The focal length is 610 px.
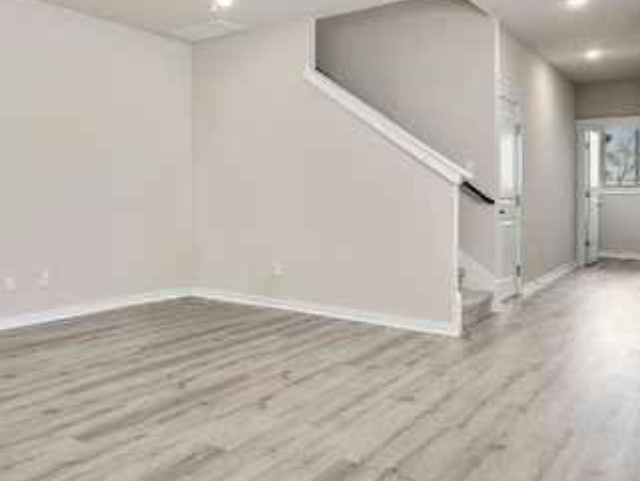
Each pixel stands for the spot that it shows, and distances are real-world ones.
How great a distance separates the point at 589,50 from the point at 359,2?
3.38 meters

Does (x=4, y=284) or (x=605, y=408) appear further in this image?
(x=4, y=284)

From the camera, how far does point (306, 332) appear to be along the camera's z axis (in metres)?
4.92

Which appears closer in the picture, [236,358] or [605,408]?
[605,408]

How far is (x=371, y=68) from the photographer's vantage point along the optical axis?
6.25m

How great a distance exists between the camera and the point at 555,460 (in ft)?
9.22

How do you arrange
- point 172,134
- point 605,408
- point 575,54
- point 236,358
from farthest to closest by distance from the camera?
1. point 575,54
2. point 172,134
3. point 236,358
4. point 605,408

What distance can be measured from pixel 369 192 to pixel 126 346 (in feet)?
7.80

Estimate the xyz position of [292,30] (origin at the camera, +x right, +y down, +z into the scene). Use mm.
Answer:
(-273, -1957, 5627)

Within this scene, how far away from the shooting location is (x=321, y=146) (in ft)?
18.2

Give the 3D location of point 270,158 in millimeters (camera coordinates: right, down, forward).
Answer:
(-496, -791, 5846)

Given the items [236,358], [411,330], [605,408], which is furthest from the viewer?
[411,330]

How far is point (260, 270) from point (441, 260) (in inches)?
70.3

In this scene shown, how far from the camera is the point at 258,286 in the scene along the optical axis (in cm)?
601

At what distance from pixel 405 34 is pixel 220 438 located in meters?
4.51

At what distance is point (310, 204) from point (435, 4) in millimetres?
2201

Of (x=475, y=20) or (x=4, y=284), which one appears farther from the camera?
(x=475, y=20)

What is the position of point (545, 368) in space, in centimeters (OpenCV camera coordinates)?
(137, 78, 419)

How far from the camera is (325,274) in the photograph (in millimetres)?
5612

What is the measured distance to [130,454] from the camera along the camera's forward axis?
2592mm

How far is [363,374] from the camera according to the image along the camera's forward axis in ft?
12.8

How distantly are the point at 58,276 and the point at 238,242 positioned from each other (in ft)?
5.87

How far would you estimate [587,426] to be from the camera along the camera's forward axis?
10.6 feet
